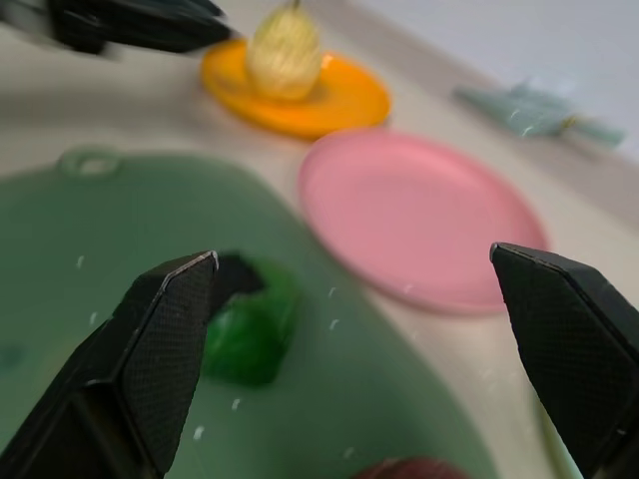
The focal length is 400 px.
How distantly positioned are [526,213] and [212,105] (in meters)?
0.288

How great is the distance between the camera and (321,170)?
320 millimetres

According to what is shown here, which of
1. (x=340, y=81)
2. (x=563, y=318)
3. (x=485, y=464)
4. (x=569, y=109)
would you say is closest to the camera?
(x=563, y=318)

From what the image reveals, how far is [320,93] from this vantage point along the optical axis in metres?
0.430

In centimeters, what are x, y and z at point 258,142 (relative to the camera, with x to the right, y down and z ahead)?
(-4.9, -8.3, 33.9)

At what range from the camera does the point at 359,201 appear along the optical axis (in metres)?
0.306

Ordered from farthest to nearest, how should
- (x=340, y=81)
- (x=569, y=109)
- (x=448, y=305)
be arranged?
(x=569, y=109), (x=340, y=81), (x=448, y=305)

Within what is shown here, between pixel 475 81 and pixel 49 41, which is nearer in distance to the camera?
pixel 49 41

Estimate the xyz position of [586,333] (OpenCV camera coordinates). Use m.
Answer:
(0.046, 0.016, 0.066)

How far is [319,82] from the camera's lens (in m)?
0.450

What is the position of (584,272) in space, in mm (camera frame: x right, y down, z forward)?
(51, 6, 73)

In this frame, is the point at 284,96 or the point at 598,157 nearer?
the point at 284,96

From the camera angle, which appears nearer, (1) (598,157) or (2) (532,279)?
(2) (532,279)

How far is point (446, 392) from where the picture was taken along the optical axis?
204 millimetres

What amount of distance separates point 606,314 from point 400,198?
0.262 meters

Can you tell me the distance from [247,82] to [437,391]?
0.341 metres

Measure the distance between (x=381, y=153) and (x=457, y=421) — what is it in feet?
0.772

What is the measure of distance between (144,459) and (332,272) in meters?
0.188

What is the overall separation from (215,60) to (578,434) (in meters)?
0.440

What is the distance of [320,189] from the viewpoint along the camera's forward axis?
304 mm

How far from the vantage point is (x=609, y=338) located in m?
0.061

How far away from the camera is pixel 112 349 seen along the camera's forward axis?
0.197ft

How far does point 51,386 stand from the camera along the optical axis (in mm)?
57
